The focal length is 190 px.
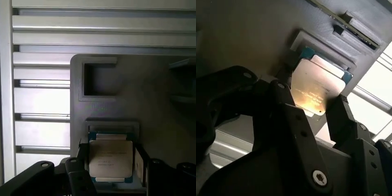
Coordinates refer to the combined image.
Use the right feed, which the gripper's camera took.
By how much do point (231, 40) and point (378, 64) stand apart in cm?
13.7

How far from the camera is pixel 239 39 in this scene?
6.22 inches

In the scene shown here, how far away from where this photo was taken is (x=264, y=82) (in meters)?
0.125

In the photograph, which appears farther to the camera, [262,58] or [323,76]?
[262,58]

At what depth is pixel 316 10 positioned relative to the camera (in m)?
0.146

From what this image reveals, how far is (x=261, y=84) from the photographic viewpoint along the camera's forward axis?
123mm

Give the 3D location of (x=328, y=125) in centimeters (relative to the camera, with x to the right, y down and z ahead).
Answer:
(2.7, 2.2, 14.4)

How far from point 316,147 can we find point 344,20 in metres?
0.098

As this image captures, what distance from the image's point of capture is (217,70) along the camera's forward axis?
0.564 feet

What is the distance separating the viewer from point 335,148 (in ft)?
0.392

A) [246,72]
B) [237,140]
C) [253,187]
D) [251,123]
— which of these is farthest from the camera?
[237,140]

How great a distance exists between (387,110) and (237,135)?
0.564 ft

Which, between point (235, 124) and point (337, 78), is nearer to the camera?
point (337, 78)

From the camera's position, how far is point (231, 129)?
206 millimetres

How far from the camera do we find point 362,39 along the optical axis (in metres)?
0.135

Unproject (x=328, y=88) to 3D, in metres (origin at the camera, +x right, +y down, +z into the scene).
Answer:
(0.027, -0.007, 0.145)

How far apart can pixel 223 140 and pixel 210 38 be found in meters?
0.120
